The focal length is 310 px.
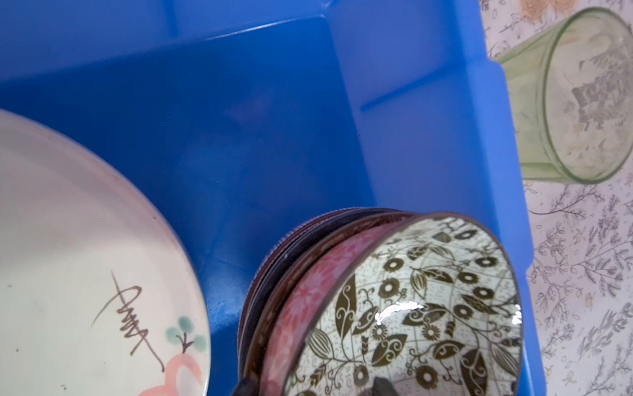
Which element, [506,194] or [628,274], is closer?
[506,194]

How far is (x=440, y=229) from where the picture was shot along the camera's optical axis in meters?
0.110

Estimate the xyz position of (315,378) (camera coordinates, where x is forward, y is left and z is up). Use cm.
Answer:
(13.4, 0.1, -7.5)

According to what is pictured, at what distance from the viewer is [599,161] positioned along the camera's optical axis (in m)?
0.169

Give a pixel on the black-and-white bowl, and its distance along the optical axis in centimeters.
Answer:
[413,334], 15.3 centimeters

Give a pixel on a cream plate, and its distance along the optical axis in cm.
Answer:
[5,286], 12.9 cm

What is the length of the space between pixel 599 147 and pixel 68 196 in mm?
259

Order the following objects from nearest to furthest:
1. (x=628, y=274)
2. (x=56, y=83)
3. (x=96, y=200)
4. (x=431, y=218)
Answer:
(x=431, y=218), (x=96, y=200), (x=56, y=83), (x=628, y=274)

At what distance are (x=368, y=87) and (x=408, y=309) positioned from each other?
119 mm

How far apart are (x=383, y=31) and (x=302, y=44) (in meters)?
0.057

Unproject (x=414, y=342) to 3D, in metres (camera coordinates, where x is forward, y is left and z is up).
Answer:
(0.153, -0.049, -0.069)

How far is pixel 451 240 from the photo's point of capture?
0.119m

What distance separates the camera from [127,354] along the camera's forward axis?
0.145 m

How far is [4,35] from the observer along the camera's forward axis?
11.9 cm

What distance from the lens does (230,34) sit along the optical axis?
0.183 meters

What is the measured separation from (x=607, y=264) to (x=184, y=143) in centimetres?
42.5

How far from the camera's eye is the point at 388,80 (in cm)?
16.9

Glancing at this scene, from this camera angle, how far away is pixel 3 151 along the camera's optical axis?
11.9 cm

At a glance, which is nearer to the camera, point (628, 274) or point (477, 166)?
point (477, 166)
